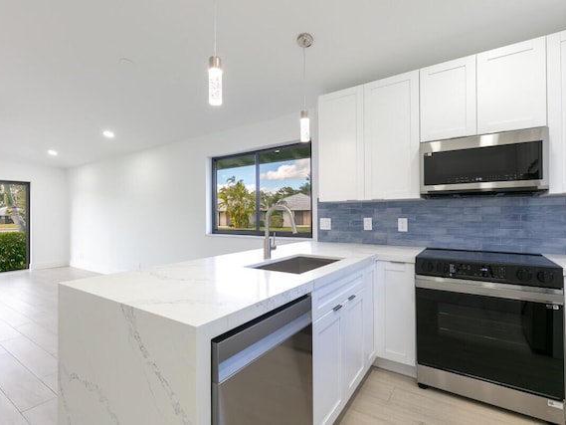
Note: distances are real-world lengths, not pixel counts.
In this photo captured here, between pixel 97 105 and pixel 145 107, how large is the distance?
58 centimetres

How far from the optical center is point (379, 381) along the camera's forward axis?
216 centimetres

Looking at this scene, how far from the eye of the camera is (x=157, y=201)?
4985mm

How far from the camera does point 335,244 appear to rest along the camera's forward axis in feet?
9.55

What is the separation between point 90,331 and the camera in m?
1.10

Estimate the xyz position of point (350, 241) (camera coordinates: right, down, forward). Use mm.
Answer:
(696, 298, 2983)

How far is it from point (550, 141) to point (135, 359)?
2564 millimetres

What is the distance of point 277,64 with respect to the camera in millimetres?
2544

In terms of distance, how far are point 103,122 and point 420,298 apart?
447 cm

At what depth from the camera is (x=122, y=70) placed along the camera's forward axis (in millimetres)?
2740

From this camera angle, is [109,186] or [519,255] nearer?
[519,255]

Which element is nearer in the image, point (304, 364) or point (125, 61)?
point (304, 364)

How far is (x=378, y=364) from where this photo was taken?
7.74 ft

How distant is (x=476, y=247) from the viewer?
7.73ft

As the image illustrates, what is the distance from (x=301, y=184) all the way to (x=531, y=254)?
2226 mm

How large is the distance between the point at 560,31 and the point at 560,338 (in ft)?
6.61

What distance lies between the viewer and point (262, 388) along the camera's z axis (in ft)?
3.38

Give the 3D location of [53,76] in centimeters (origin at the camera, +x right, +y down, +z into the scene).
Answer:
(-235, -139, 287)

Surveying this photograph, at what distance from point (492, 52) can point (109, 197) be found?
6409 mm

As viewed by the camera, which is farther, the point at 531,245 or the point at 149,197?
the point at 149,197

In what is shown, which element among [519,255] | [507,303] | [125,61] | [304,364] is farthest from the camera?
[125,61]

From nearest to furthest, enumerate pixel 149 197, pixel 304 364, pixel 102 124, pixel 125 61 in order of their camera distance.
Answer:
pixel 304 364 → pixel 125 61 → pixel 102 124 → pixel 149 197

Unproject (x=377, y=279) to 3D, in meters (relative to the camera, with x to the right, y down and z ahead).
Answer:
(0.74, 0.52, 2.28)
